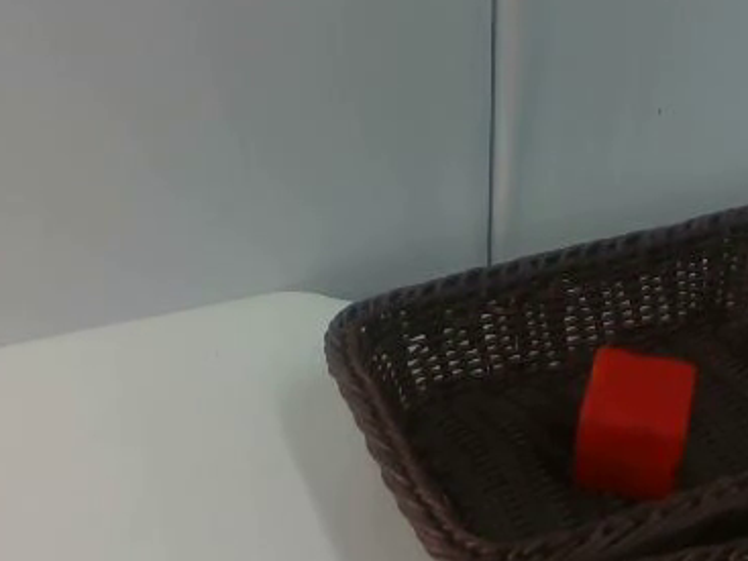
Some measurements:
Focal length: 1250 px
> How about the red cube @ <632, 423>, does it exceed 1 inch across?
Yes.
